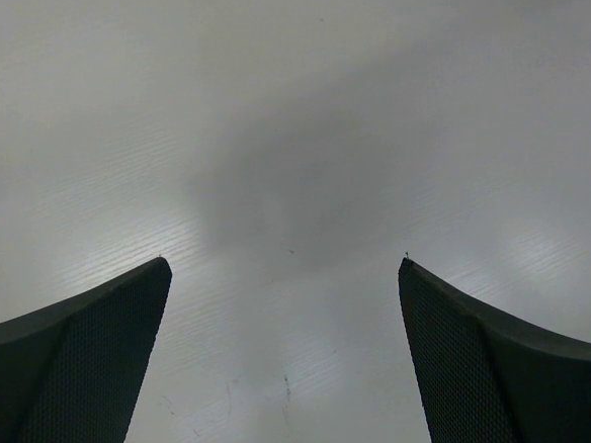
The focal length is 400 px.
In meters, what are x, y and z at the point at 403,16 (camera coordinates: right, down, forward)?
(0.098, -0.186, 0.358)

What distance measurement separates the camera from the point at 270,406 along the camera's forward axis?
0.368 metres

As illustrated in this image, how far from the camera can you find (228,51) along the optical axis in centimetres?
33.8

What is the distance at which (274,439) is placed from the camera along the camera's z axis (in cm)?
37.2

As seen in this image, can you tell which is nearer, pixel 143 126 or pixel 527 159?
pixel 143 126

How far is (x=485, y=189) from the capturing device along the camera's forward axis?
38.3 cm

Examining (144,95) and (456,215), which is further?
(456,215)

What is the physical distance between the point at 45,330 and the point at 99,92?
0.978ft

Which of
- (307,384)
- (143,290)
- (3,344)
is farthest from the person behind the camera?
(307,384)

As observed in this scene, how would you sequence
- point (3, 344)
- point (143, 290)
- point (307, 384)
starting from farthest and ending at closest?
point (307, 384) → point (143, 290) → point (3, 344)

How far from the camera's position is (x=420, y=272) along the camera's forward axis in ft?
0.412

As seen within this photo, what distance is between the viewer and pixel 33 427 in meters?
0.074

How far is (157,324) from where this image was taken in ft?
0.452

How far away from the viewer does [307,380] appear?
0.372 metres

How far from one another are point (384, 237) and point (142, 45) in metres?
0.268

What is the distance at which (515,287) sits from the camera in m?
0.397

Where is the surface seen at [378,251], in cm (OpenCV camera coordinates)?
(7.8, 2.8, 37.2)

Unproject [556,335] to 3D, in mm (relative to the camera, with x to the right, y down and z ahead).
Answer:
(53, 23, 80)

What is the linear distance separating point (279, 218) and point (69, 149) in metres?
0.184

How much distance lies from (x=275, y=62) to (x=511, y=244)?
28.7cm

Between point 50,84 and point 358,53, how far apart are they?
0.261 m

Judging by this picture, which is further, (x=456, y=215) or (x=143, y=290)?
(x=456, y=215)

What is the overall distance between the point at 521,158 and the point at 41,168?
0.435 m
